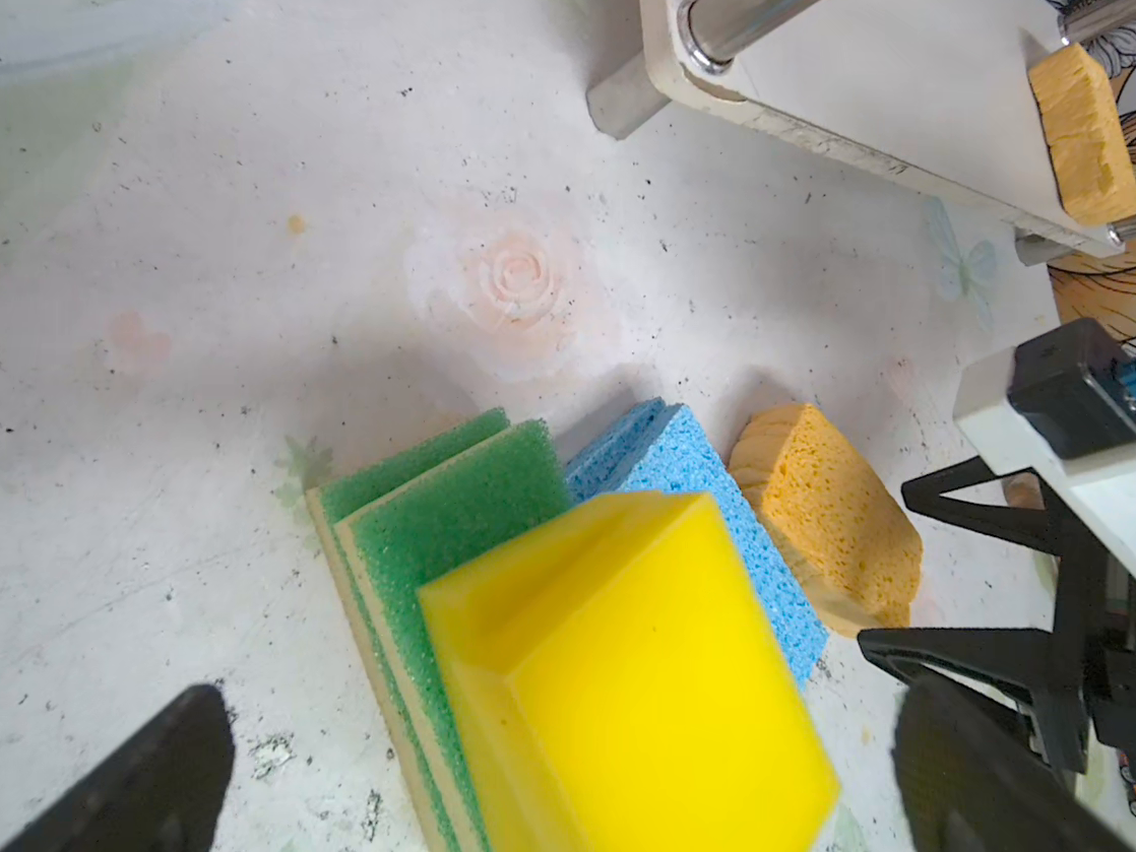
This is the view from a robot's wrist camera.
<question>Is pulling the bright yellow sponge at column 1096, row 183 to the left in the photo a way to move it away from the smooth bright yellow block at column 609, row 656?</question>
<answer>no</answer>
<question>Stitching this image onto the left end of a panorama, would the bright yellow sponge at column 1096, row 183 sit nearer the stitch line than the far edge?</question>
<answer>yes</answer>
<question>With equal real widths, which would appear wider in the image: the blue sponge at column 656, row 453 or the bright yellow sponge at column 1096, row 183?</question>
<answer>the blue sponge</answer>
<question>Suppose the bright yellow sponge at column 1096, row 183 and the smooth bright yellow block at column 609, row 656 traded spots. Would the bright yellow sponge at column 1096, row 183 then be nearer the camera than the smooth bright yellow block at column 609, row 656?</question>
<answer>yes</answer>
